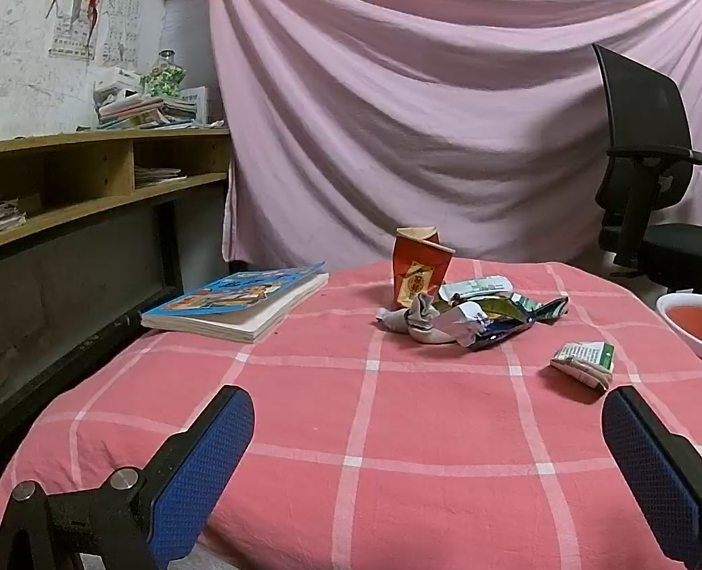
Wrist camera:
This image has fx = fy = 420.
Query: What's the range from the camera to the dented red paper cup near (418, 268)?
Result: It's roughly 39.6 cm from the lens.
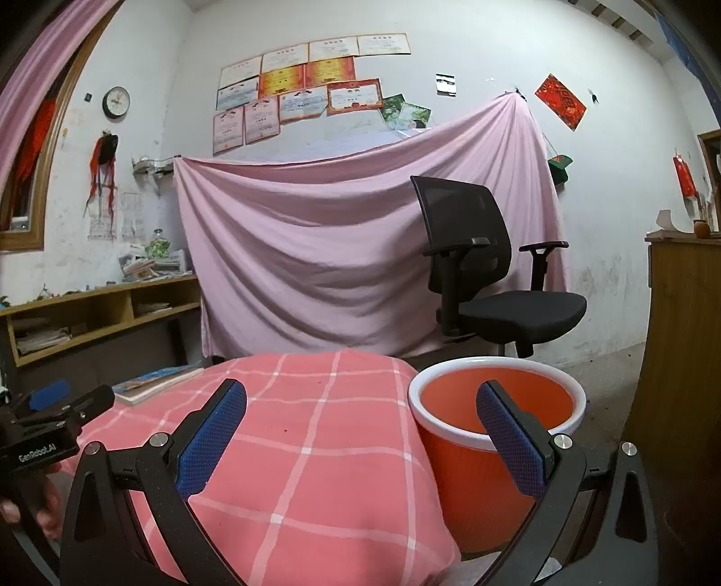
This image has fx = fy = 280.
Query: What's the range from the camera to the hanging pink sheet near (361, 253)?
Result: It's roughly 118.6 cm from the lens.
